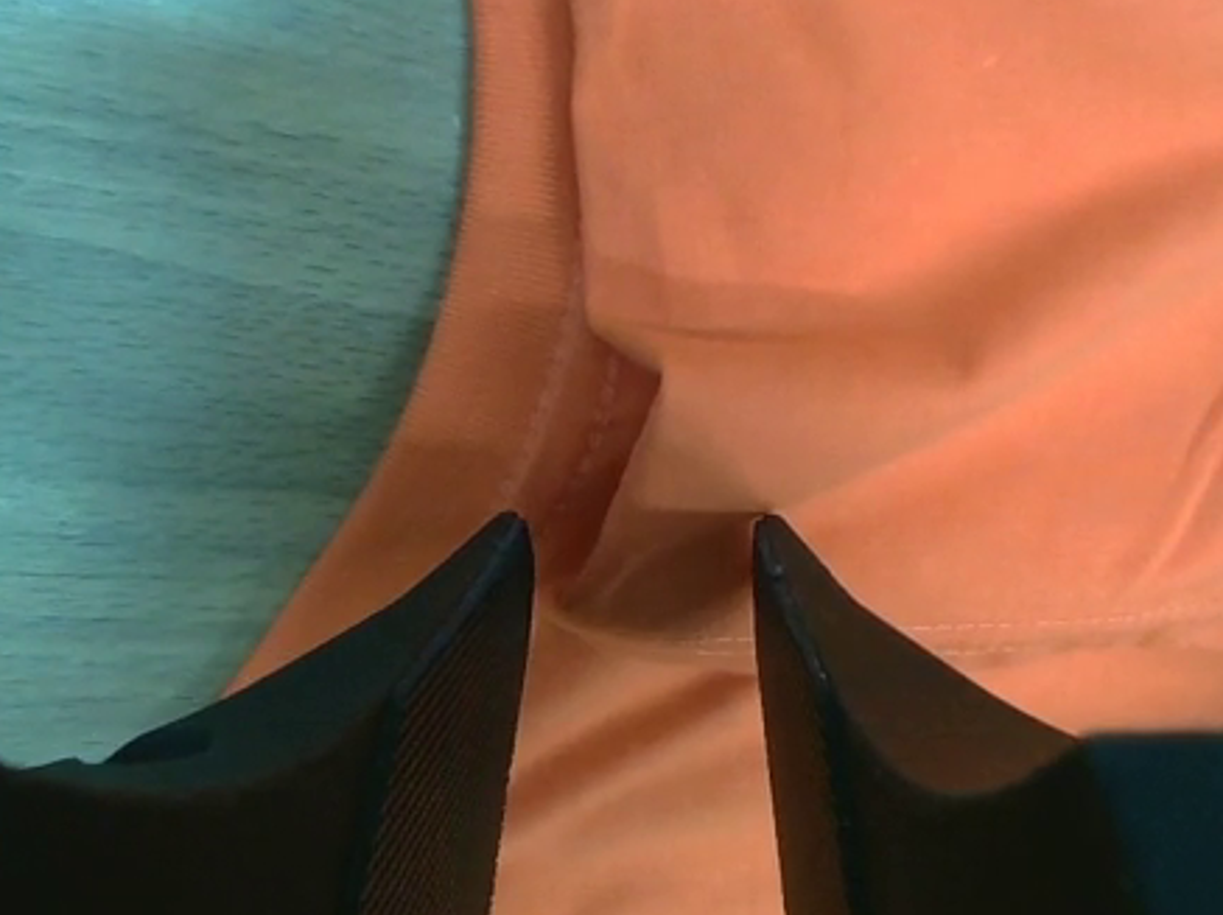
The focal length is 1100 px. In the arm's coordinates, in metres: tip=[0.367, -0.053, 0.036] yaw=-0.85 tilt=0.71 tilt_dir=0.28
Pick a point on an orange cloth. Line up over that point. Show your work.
Orange cloth: at (1020, 160)
Going straight down, the gripper lands at: (617, 518)
Offset right in the image ≈ 0.065 m
Offset up in the image ≈ 0.048 m
Image right, in the arm's axes = (cos(yaw), sin(yaw)) = (cos(-0.85), sin(-0.85)) = (0.660, -0.751)
Image up, in the arm's axes = (-sin(yaw), cos(yaw)) = (0.751, 0.660)
Move = offset right · image right + offset up · image up = 0.065 · (0.660, -0.751) + 0.048 · (0.751, 0.660) = (0.079, -0.017) m
Goal = tip + move = (0.367, -0.053) + (0.079, -0.017) = (0.446, -0.070) m
Distance to move = √(0.079² + (-0.017)²) = 0.081 m
Already lined up (within 0.02 m)? 0.081 ≥ 0.02, so no
